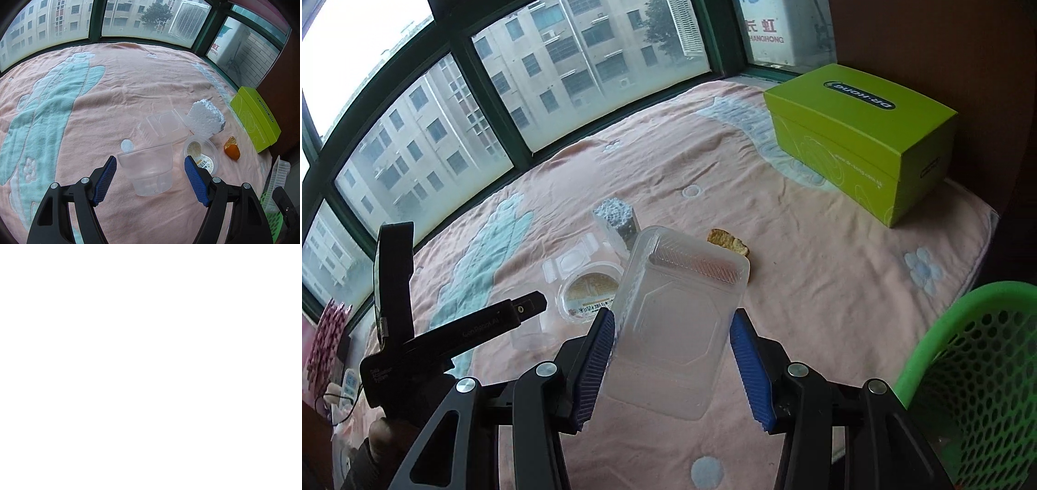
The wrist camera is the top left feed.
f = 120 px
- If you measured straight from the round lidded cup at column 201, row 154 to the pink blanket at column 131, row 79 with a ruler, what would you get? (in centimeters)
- Approximately 21.8 centimeters
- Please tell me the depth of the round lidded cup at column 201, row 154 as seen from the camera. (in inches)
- Approximately 6.3 inches
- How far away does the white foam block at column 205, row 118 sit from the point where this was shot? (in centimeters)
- Approximately 17.5 centimeters
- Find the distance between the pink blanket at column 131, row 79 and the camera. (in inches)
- Approximately 10.0 inches
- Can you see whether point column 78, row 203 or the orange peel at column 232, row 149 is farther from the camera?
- The orange peel at column 232, row 149
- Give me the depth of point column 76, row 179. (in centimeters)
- Approximately 11.7 centimeters
